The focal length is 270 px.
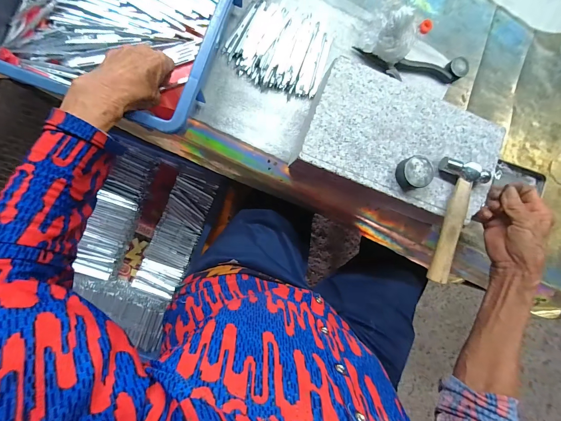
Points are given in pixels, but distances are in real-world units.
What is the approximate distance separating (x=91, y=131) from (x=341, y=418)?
0.318 m

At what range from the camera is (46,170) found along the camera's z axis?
23.4cm

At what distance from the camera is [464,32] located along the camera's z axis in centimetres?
45.1

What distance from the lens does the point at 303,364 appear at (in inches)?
9.37

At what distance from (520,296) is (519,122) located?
11.94 inches

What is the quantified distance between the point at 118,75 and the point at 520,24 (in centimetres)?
63.3

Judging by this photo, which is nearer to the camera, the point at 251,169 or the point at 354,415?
the point at 354,415

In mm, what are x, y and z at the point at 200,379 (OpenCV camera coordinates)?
(-61, 128, 205)

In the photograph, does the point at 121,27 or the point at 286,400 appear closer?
the point at 286,400

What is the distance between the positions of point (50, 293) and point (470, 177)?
1.446 ft

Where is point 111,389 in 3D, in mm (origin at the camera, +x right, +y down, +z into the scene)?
(-109, 115, 174)

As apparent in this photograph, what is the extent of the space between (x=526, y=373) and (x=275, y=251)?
1217 millimetres

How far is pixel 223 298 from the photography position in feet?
1.235

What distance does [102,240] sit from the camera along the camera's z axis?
59.6 centimetres

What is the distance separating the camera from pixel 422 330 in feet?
3.276

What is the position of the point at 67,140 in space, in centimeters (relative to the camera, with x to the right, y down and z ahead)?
(-19.3, -6.3, 24.5)

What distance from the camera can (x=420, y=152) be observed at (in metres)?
0.344

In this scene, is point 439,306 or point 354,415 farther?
point 439,306

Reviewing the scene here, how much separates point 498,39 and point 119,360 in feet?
2.228

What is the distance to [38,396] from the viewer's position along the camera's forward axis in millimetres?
149

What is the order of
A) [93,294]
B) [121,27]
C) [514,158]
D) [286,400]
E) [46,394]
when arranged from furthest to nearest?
1. [93,294]
2. [514,158]
3. [121,27]
4. [286,400]
5. [46,394]

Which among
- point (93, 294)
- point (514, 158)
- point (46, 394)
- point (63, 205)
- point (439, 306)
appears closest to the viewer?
point (46, 394)

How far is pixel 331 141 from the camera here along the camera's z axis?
33.2 cm
